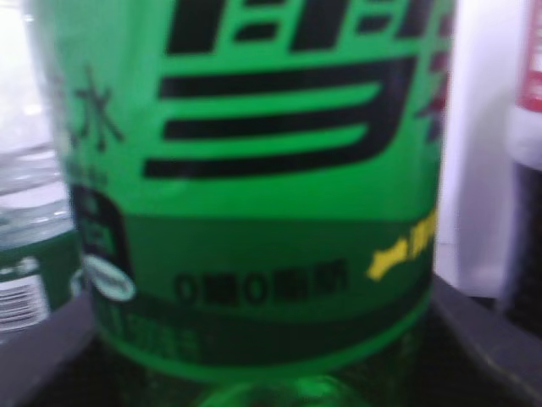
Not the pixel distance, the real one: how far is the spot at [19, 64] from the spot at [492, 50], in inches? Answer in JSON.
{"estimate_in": 9.3}
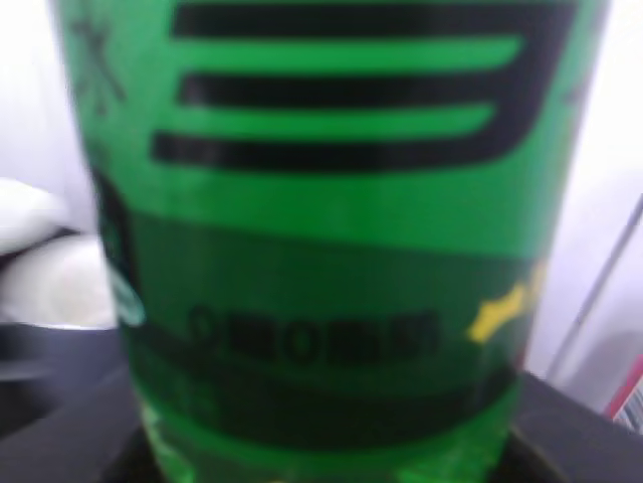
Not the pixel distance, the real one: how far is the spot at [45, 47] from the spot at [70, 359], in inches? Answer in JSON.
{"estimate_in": 8.5}
